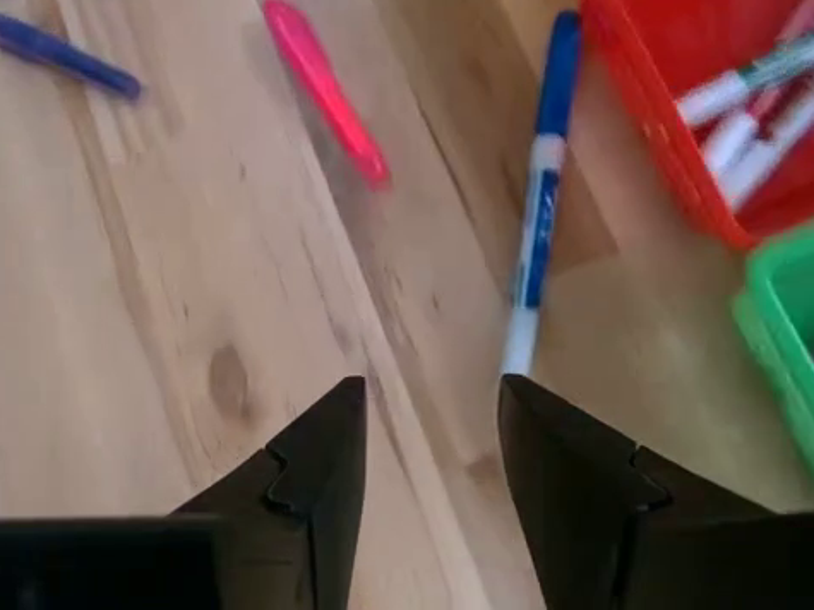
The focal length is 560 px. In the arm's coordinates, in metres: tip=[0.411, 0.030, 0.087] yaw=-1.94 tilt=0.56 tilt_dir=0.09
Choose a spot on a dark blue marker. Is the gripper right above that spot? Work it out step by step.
Dark blue marker: at (59, 55)
Spot straight below the gripper: (483, 388)
Offset right in the picture ≈ -0.180 m
Offset up in the picture ≈ 0.143 m
Picture right, in the arm's axes = (cos(yaw), sin(yaw)) = (cos(-1.94), sin(-1.94)) = (-0.361, -0.933)
Picture up, in the arm's axes = (-sin(yaw), cos(yaw)) = (0.933, -0.361)
Move = offset right × picture right + offset up × picture up = -0.180 × (-0.361, -0.933) + 0.143 × (0.933, -0.361) = (0.198, 0.116) m
New position = tip + move = (0.411, 0.030) + (0.198, 0.116) = (0.609, 0.146) m
Distance to move = √(0.198² + 0.116²) = 0.229 m
Lined up (within 0.02 m)? 0.229 ≥ 0.02, so no
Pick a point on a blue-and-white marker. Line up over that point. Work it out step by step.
Blue-and-white marker: at (538, 182)
Spot straight below the gripper: (483, 388)
Offset right in the picture ≈ 0.022 m
Offset up in the picture ≈ 0.071 m
Picture right, in the arm's axes = (cos(yaw), sin(yaw)) = (cos(-1.94), sin(-1.94)) = (-0.361, -0.933)
Picture up, in the arm's axes = (-sin(yaw), cos(yaw)) = (0.933, -0.361)
Move = offset right × picture right + offset up × picture up = 0.022 × (-0.361, -0.933) + 0.071 × (0.933, -0.361) = (0.058, -0.046) m
New position = tip + move = (0.411, 0.030) + (0.058, -0.046) = (0.469, -0.016) m
Distance to move = √(0.058² + (-0.046)²) = 0.074 m
Lined up before the move (within 0.02 m)? 0.074 ≥ 0.02, so no
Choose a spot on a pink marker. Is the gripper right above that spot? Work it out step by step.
Pink marker: at (323, 86)
Spot straight below the gripper: (483, 388)
Offset right in the picture ≈ -0.057 m
Offset up in the picture ≈ 0.114 m
Picture right, in the arm's axes = (cos(yaw), sin(yaw)) = (cos(-1.94), sin(-1.94)) = (-0.361, -0.933)
Picture up, in the arm's axes = (-sin(yaw), cos(yaw)) = (0.933, -0.361)
Move = offset right × picture right + offset up × picture up = -0.057 × (-0.361, -0.933) + 0.114 × (0.933, -0.361) = (0.127, 0.012) m
New position = tip + move = (0.411, 0.030) + (0.127, 0.012) = (0.538, 0.042) m
Distance to move = √(0.127² + 0.012²) = 0.128 m
Lined up (within 0.02 m)? 0.128 ≥ 0.02, so no
